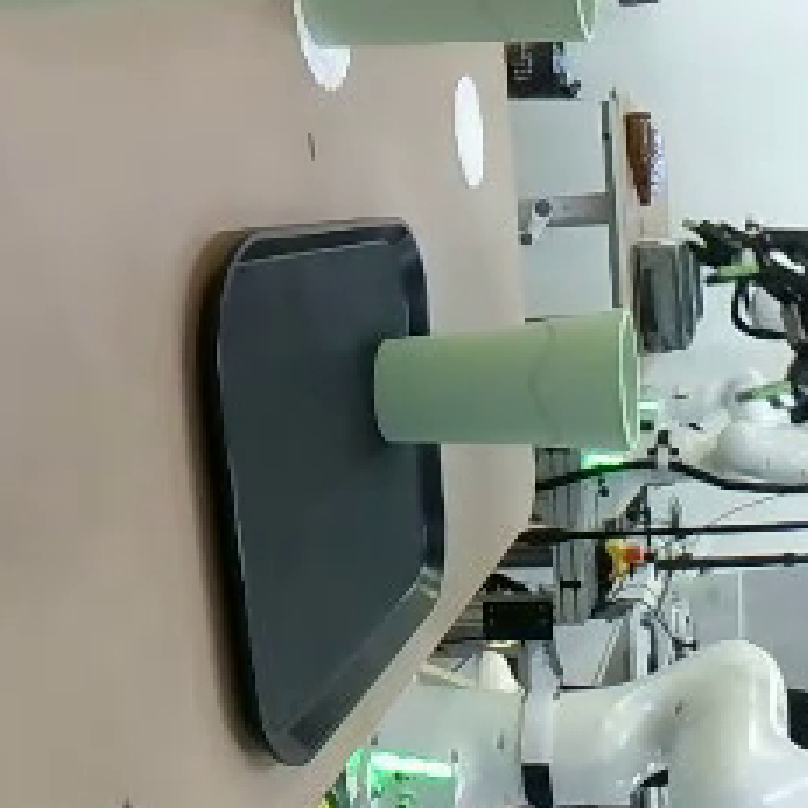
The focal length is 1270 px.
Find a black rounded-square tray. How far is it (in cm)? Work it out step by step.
Pixel: (327, 512)
Endpoints: (305, 229), (343, 714)
Span in pixels = sqrt((343 - 305)^2 + (714 - 229)^2) = 486 px
True span: about 26.5 cm
Depth = focal length * true span / span in pixels = 1270 * 26.5 / 486 = 69.2 cm
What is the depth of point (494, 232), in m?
1.166
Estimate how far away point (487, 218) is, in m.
1.146
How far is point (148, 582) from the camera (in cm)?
49.7
